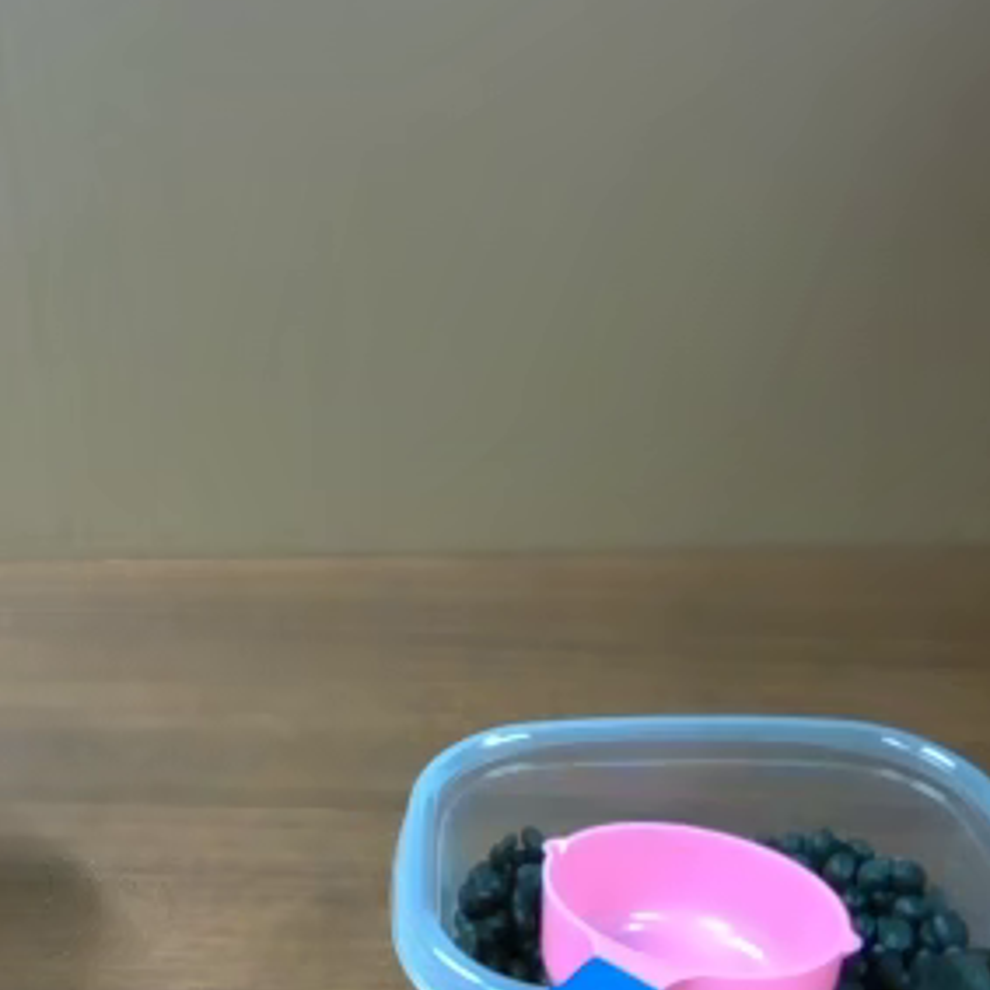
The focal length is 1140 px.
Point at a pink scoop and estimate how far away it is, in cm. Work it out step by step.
Pixel: (690, 904)
Edges: (543, 911), (844, 911)
Apparent size = 844 - 543 = 301 px
Physical size ≈ 7.6 cm
Depth = focal length · physical size / apparent size = 1140 · 7.6 / 301 = 28.8 cm
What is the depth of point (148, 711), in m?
0.496
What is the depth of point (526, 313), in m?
0.578
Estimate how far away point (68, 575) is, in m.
0.631
